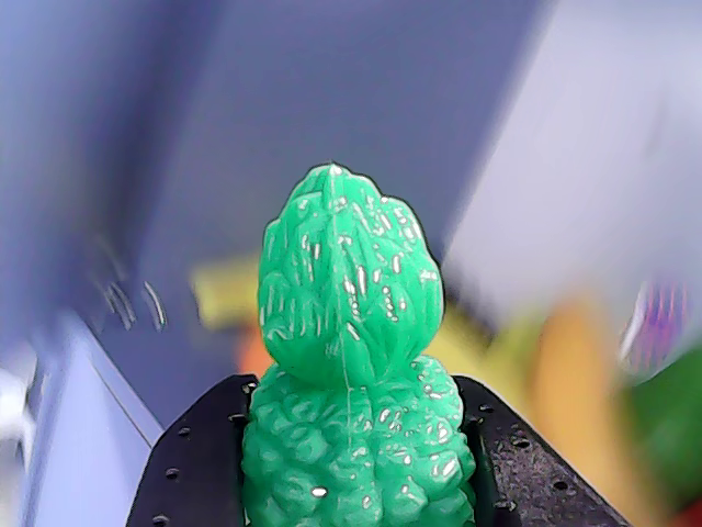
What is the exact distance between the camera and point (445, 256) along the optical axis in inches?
15.17

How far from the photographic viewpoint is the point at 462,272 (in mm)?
385

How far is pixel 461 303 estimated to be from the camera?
15.27 inches

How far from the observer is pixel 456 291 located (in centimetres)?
38.8
